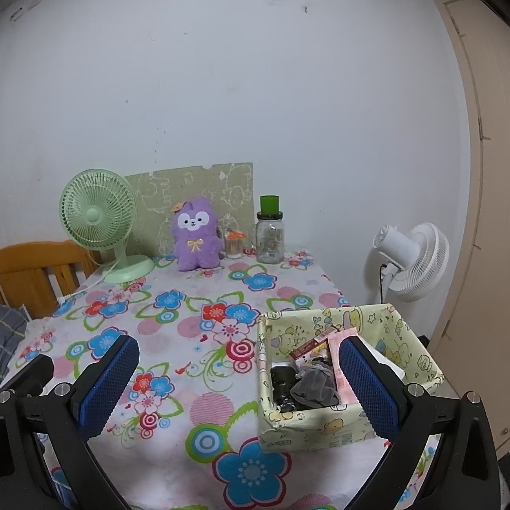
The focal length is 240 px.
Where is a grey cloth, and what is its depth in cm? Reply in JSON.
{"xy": [315, 390], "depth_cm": 22.6}
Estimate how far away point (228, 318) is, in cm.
46.5
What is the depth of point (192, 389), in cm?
31.4
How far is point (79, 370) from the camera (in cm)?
33.3
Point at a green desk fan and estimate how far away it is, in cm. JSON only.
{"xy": [97, 204], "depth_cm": 50.2}
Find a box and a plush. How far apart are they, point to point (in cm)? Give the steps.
Box: at (334, 425), depth: about 16.7 cm
Plush: at (197, 243), depth: about 66.1 cm
Difference across the image: about 28.7 cm
Depth difference = 66.1 - 16.7 = 49.4 cm
Total distance = sqrt(difference across the image^2 + depth difference^2) = sqrt(28.7^2 + 49.4^2) = 57.1 cm
